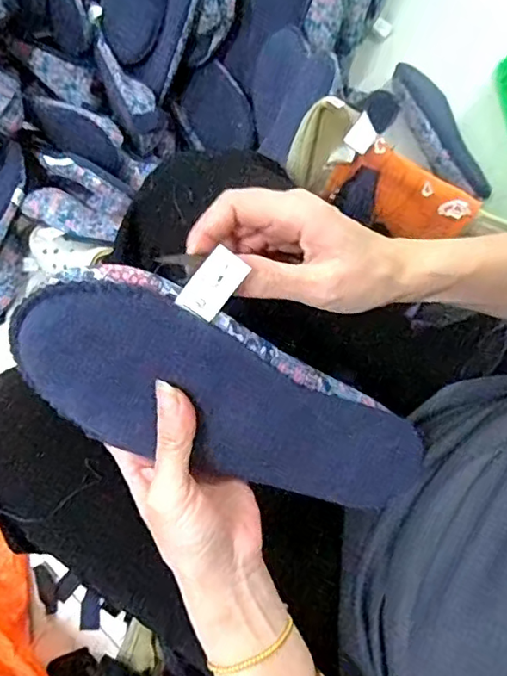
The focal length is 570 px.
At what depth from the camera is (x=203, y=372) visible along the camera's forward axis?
0.977ft

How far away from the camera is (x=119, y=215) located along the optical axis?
0.748 metres

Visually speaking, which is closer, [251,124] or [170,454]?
[170,454]

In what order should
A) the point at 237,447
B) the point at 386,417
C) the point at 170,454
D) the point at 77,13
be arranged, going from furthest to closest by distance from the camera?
the point at 77,13 → the point at 386,417 → the point at 237,447 → the point at 170,454

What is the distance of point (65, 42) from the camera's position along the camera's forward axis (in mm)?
847

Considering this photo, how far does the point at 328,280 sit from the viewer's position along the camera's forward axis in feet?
0.997

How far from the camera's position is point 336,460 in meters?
0.351

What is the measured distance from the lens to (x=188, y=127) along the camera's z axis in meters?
0.890

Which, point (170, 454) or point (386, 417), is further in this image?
point (386, 417)

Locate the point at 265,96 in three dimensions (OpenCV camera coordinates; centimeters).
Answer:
(1.4, -33.9, 82.8)

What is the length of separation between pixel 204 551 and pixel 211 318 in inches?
4.91

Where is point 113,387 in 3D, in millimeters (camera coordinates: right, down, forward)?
(-74, 26, 293)

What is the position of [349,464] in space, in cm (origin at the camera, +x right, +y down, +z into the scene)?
(5.8, 8.0, 35.6)

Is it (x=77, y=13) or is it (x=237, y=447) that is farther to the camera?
(x=77, y=13)

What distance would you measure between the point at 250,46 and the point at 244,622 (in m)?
0.776

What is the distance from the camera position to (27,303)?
265mm

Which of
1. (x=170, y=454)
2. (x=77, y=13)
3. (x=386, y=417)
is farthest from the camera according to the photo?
(x=77, y=13)

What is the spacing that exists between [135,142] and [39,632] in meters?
0.685

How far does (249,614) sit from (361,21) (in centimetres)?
87.8

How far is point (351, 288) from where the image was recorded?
310 mm

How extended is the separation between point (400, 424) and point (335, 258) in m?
0.122

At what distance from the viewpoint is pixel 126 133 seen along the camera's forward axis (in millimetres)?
813

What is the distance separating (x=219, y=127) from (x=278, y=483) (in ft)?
2.176
